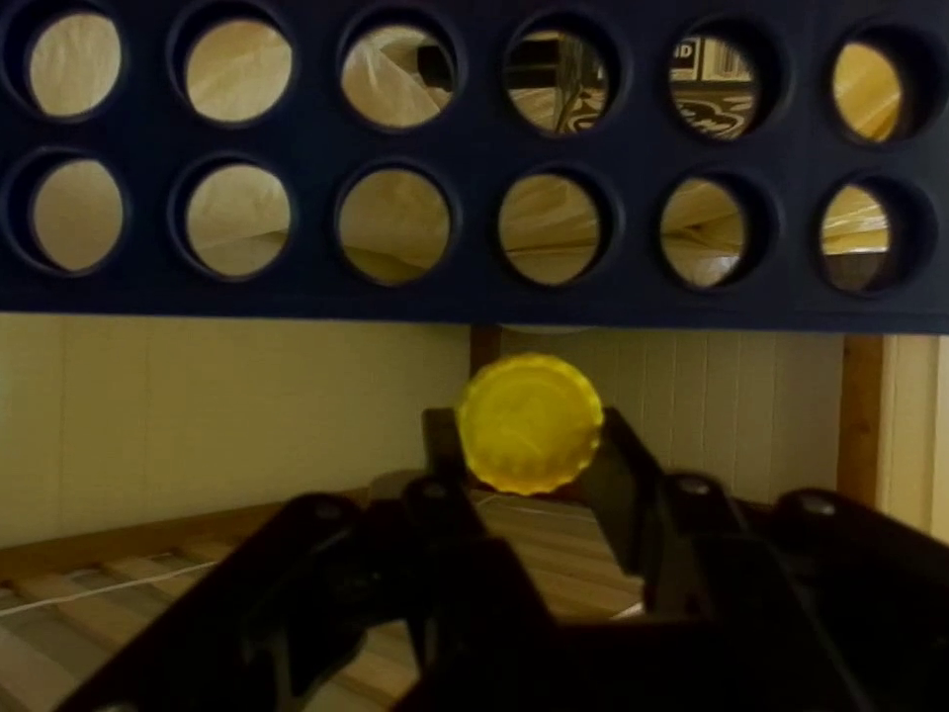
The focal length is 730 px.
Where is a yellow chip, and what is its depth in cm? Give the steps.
Pixel: (530, 411)
Edge pixels: (521, 355), (541, 492)
Size in pixels = √((541 − 521)² + (492 − 355)²) = 138 px
Real size ≈ 3.1 cm
Distance = focal length × real size / size in pixels = 730 × 3.1 / 138 = 16.4 cm
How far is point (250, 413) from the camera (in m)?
1.552
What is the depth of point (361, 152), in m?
0.149
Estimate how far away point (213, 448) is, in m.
1.487
